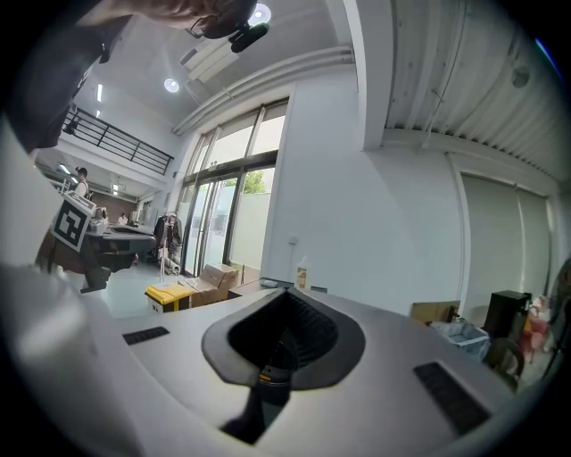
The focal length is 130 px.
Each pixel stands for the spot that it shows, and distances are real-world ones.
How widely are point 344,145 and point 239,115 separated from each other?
11.897 ft

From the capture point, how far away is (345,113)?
63.28 inches

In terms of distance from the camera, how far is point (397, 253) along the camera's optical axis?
1116 mm

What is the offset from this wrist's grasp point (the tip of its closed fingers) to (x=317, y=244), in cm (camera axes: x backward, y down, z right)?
(-135.4, 17.1, 33.4)

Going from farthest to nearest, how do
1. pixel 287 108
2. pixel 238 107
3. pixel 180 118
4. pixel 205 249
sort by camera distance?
pixel 180 118 > pixel 238 107 > pixel 205 249 > pixel 287 108

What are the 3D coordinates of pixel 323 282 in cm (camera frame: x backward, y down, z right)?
(-135.2, 62.8, 38.3)

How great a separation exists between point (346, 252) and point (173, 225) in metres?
3.664

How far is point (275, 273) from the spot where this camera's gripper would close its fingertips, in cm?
157.9

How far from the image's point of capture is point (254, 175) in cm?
249.8

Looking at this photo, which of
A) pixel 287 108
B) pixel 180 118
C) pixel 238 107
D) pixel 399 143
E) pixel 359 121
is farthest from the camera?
pixel 180 118

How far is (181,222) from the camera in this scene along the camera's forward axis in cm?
305.3

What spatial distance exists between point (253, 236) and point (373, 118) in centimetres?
219.4

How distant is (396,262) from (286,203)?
1.402 metres

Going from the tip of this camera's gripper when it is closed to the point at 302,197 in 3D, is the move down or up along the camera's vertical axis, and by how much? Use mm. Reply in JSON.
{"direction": "up", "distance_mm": 374}

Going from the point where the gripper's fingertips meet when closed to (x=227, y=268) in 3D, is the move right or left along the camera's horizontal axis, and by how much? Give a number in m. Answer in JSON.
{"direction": "left", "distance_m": 0.926}

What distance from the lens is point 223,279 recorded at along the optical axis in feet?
5.426

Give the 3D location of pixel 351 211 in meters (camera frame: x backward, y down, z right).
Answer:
(-1.377, -0.137, 0.696)

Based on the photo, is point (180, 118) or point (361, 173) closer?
point (361, 173)

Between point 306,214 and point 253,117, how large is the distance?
337.4cm

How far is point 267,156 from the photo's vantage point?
7.770ft

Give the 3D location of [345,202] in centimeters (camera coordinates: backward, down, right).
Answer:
(-141.9, -23.9, 64.4)

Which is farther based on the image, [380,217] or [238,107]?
[238,107]

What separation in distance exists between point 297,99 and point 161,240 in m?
4.164

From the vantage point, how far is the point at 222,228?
2528mm

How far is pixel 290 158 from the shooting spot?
181.9cm

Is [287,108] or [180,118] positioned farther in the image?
[180,118]

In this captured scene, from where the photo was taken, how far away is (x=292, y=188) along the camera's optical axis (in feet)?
5.622
